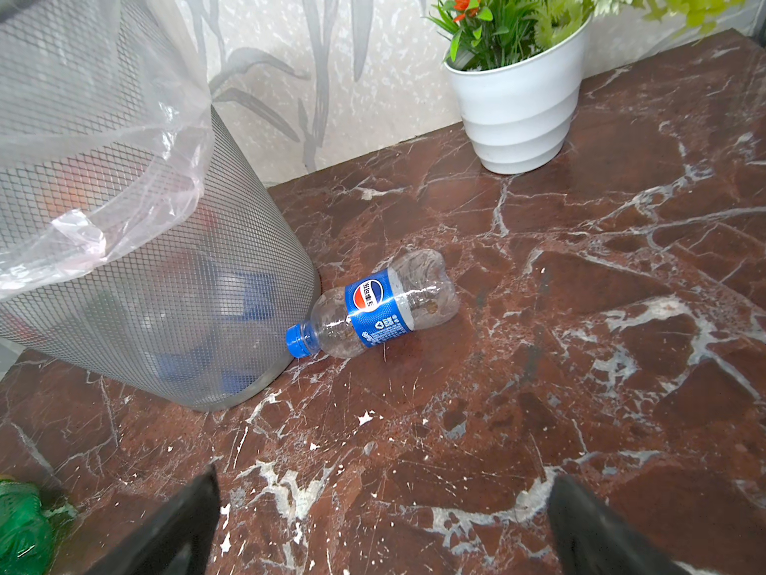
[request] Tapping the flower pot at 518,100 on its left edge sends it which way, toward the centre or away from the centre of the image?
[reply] away from the centre
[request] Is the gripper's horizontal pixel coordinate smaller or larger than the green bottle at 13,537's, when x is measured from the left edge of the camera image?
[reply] larger
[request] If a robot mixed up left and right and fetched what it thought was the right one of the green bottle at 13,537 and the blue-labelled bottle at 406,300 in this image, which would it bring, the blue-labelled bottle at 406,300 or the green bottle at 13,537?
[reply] the green bottle
